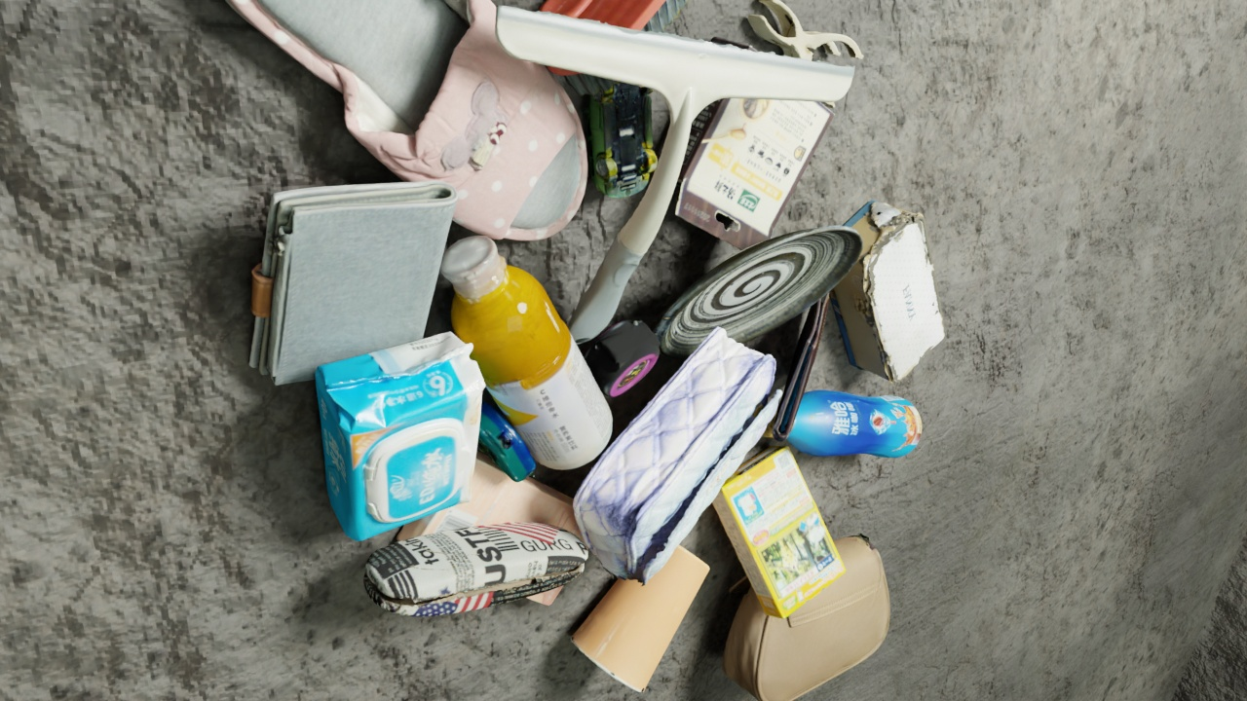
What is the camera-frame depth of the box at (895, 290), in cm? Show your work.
Opposite edges: (865, 203), (899, 381)
Actual size parallel to the image plane: about 17.2 cm
Size in pixels = sqrt((899 - 865)^2 + (381 - 203)^2) = 181 px
Focal length: about 890 px
Distance = focal length * actual size / size in pixels = 890 * 17.2 / 181 = 84.6 cm
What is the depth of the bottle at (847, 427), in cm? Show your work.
Opposite edges: (793, 423), (922, 424)
Actual size parallel to the image plane: about 12.5 cm
Size in pixels = sqrt((922 - 793)^2 + (424 - 423)^2) = 129 px
Distance = focal length * actual size / size in pixels = 890 * 12.5 / 129 = 86.2 cm
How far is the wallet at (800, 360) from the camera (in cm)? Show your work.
Opposite edges: (824, 296), (781, 442)
Actual size parallel to the image plane: about 13.2 cm
Size in pixels = sqrt((824 - 781)^2 + (442 - 296)^2) = 152 px
Distance = focal length * actual size / size in pixels = 890 * 13.2 / 152 = 77.3 cm
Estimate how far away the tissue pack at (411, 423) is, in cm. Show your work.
Opposite edges: (397, 345), (397, 527)
Actual size parallel to the image plane: about 11.4 cm
Size in pixels = 527 - 345 = 182 px
Distance = focal length * actual size / size in pixels = 890 * 11.4 / 182 = 55.7 cm
